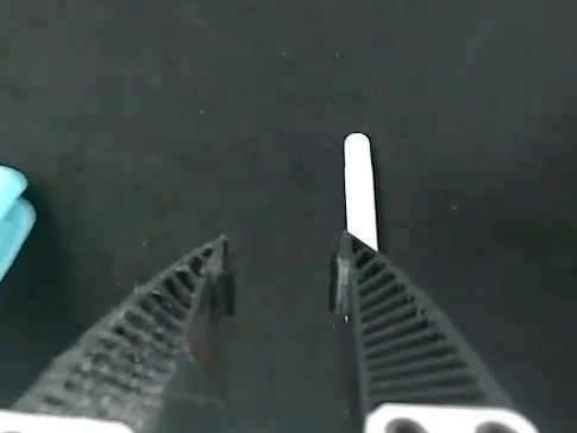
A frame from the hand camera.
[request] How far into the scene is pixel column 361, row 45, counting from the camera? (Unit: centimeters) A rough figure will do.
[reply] 25
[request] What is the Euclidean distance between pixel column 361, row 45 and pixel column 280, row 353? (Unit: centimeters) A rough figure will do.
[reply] 15
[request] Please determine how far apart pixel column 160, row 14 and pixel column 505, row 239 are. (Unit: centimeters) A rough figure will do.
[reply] 19
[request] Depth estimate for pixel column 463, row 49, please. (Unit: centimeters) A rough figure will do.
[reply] 25
